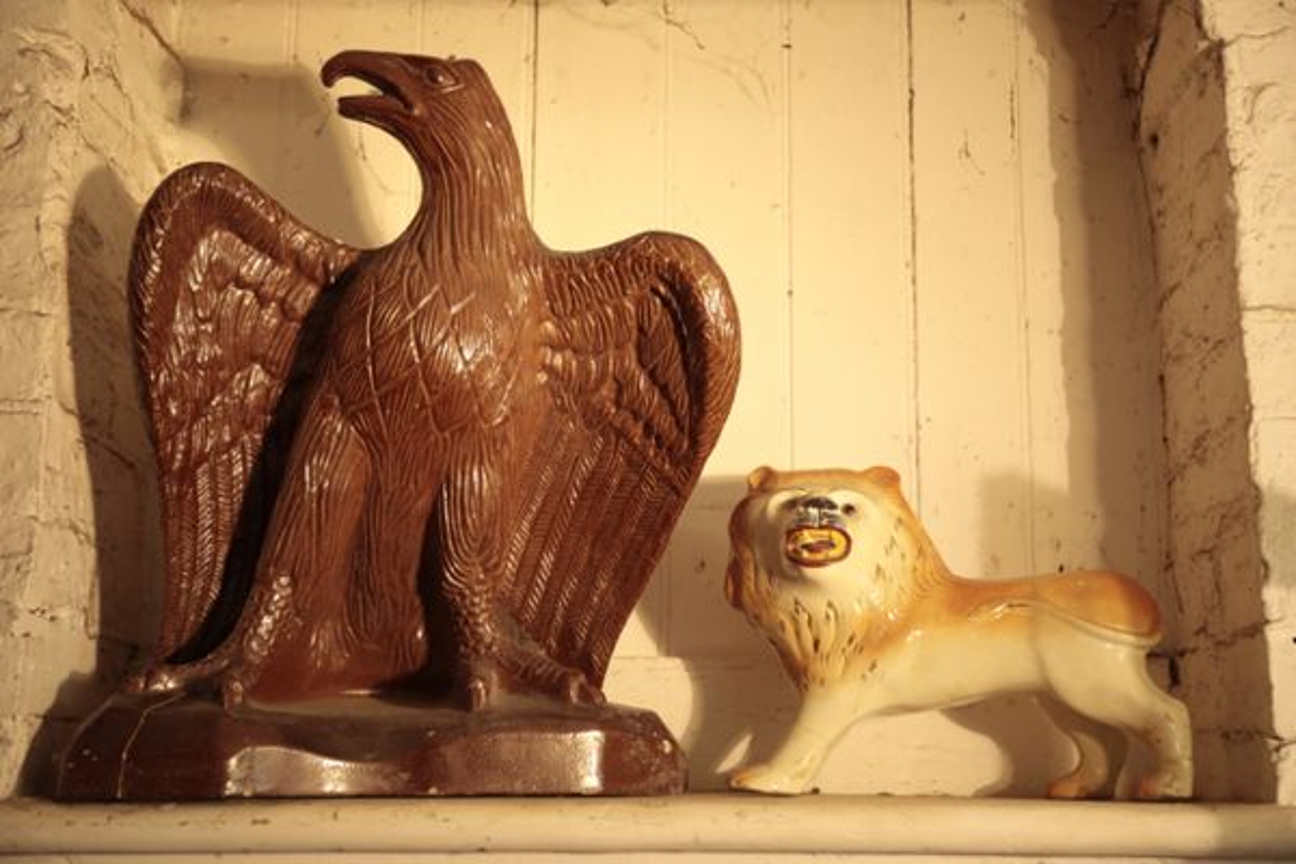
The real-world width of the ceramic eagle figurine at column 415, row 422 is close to 41 cm.
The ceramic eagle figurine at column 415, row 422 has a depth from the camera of 131 cm.
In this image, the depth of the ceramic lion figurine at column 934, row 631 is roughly 134 cm.
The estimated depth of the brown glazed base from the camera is 122 cm.
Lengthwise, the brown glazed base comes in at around 37 cm.
